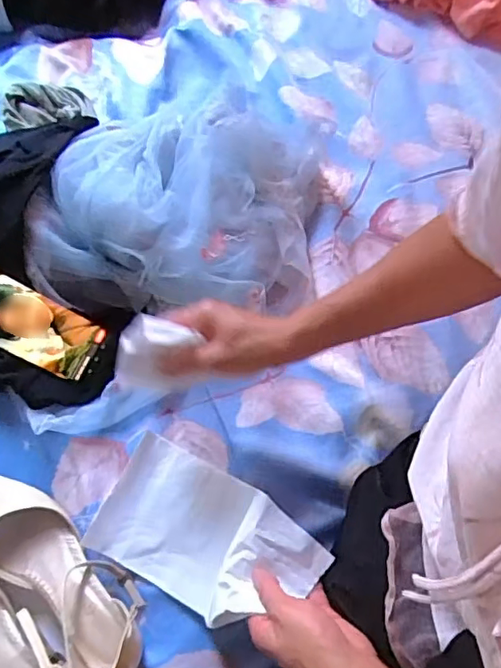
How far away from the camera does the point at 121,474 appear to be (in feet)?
1.945

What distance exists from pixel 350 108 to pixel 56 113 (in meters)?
0.396

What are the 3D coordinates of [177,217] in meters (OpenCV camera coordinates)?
(-0.080, -0.127, 0.605)

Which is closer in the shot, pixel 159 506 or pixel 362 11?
pixel 159 506

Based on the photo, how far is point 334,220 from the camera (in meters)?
0.711

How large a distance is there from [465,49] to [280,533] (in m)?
0.715

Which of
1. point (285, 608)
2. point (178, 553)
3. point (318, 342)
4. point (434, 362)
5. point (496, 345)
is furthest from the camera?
point (434, 362)

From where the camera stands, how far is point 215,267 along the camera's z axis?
0.608 meters

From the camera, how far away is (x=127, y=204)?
0.585 metres

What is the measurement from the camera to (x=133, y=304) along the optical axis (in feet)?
2.110

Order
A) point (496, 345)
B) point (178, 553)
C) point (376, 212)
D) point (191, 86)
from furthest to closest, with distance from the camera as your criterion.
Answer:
point (191, 86) → point (376, 212) → point (178, 553) → point (496, 345)

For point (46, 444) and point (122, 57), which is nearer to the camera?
point (46, 444)

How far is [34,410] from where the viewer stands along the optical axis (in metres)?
0.593

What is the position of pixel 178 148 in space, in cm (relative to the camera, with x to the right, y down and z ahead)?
(-8.3, -21.6, 64.4)

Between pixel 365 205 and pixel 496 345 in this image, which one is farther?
pixel 365 205

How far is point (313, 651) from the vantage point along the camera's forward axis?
0.434 m

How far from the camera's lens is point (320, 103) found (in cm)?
77.0

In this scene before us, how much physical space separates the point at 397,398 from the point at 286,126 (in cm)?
36.5

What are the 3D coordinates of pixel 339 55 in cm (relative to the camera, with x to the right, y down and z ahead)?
(12.8, -40.1, 80.1)

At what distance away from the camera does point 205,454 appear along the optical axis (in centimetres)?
61.1

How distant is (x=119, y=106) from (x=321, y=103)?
0.915 ft

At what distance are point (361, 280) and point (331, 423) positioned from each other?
193 millimetres

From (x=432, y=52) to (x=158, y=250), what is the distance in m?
0.519
